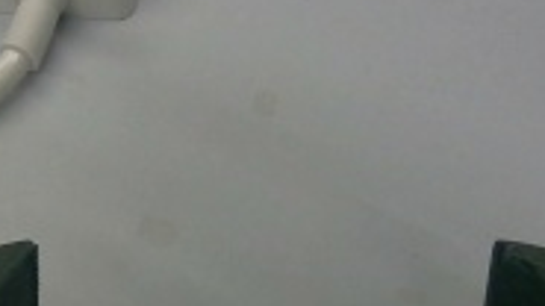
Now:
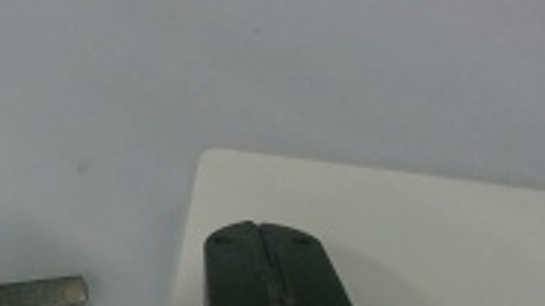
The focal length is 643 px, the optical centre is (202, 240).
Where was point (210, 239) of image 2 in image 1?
out of view
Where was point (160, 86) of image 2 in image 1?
out of view
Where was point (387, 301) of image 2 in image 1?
out of view
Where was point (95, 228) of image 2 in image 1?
out of view
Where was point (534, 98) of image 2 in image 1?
out of view
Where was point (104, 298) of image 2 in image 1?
out of view
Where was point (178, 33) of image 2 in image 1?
out of view
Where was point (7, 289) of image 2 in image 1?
out of view
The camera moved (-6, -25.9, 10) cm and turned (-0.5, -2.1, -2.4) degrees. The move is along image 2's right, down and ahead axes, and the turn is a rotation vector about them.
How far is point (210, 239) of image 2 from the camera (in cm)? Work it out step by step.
In image 1: out of view, so can't triangulate
Depth ≈ 9.6 cm
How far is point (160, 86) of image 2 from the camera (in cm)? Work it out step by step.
In image 1: out of view, so can't triangulate
Depth ≈ 16.1 cm
